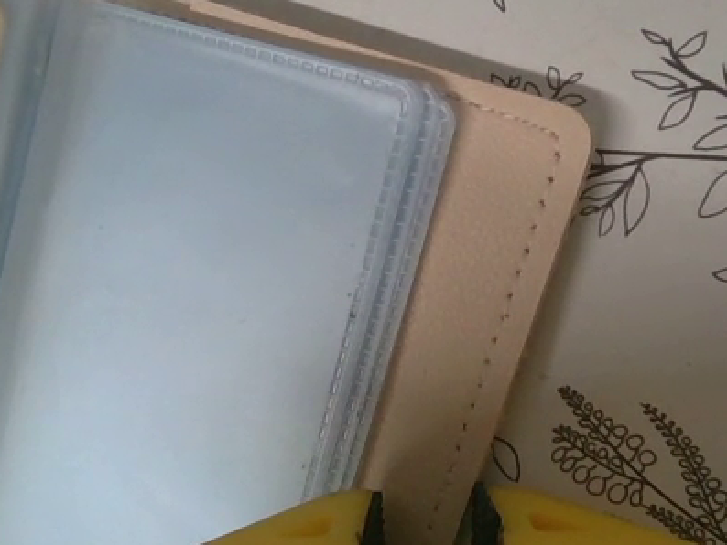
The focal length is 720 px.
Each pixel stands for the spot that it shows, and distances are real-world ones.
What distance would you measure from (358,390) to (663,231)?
0.04 meters

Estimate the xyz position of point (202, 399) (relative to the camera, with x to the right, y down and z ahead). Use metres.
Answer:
(-0.022, 0.018, 0.103)

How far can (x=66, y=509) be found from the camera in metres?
0.12

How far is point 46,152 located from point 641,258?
88 mm

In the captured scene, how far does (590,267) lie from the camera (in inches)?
3.41

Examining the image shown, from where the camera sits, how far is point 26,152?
0.375ft

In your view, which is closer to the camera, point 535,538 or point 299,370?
point 535,538

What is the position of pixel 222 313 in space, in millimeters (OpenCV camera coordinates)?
(-19, 6, 101)

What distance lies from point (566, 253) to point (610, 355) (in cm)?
1.4

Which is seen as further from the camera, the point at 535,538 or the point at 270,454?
the point at 270,454

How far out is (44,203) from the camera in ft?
0.37

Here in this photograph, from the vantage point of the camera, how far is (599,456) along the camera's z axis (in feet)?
0.29

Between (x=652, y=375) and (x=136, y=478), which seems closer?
(x=652, y=375)

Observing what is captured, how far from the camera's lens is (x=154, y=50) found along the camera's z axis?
0.10 m

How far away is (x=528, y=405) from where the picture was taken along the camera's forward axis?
0.09 m

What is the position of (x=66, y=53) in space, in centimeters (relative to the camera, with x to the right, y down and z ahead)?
(-4.4, -3.3, 10.9)

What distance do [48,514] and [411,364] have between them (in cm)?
6.7

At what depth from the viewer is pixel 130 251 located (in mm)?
106

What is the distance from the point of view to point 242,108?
0.10 metres

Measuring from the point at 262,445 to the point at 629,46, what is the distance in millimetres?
71

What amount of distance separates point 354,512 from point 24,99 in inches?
3.15
